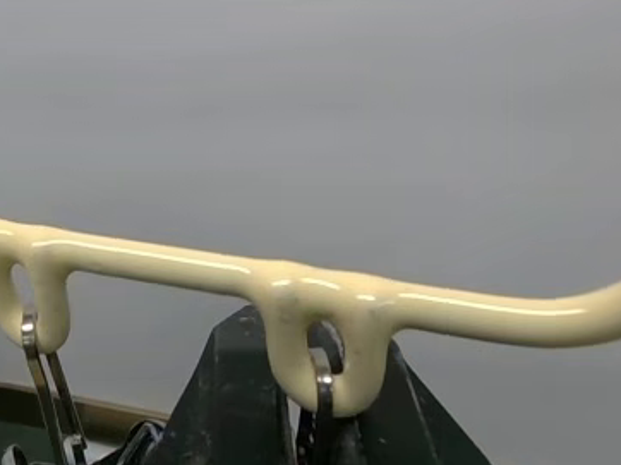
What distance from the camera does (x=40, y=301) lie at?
0.085m

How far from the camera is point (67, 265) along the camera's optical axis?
0.267 ft

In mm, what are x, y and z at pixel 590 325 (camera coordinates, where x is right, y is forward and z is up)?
(28, 71, -9)

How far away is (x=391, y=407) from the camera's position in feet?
0.241

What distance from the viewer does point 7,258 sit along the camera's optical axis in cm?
8.3

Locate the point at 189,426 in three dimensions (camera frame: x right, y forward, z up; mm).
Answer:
(-13, 69, -20)

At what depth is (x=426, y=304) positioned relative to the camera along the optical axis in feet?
0.230

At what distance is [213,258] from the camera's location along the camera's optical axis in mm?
75

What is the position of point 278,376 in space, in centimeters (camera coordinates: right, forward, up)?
(-0.4, 7.5, -1.6)

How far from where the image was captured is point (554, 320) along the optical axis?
70mm

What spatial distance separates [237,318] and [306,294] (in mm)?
18

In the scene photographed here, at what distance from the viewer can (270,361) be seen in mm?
75

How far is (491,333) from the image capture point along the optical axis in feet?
0.229
